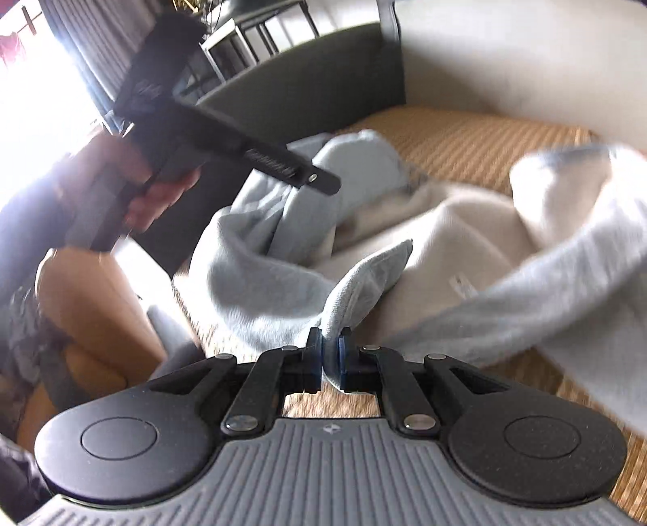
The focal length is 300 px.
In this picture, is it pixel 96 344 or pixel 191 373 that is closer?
pixel 191 373

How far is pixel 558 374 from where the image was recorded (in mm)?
163

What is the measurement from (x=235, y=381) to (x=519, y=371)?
20.1 centimetres

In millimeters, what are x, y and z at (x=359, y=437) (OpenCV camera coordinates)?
(6, 34, 55)

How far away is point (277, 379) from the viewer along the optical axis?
78 mm

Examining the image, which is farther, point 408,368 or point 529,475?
point 408,368

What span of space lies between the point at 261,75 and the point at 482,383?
0.626 meters

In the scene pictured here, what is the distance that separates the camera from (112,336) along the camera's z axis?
515 millimetres

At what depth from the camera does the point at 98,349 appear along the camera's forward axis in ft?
1.615

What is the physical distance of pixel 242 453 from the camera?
0.049 metres

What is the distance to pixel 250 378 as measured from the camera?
0.077m

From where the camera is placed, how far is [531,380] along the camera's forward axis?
0.177m

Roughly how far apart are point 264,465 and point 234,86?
0.610 m

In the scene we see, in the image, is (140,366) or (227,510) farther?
(140,366)

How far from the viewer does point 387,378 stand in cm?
7.8

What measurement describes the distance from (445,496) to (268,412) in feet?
0.137

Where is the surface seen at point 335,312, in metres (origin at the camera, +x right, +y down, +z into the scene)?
(0.002, 0.016, 0.121)
